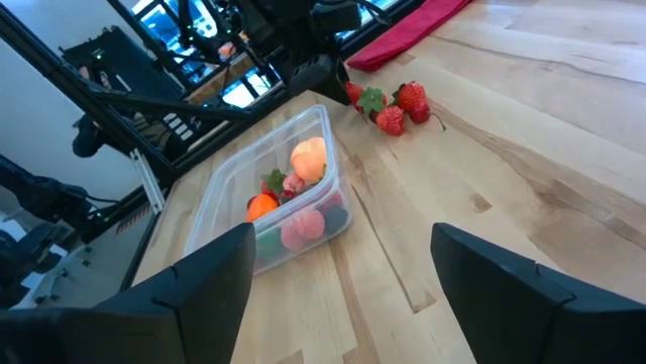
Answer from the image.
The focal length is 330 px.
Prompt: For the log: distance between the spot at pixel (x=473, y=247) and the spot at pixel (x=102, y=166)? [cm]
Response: 392.1

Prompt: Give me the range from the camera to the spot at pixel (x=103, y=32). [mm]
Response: 3282

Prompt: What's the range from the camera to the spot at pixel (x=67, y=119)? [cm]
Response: 304.3

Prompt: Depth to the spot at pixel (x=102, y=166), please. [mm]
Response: 3290

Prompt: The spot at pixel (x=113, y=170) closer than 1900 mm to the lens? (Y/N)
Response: N

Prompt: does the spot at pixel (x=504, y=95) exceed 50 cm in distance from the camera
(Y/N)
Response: N

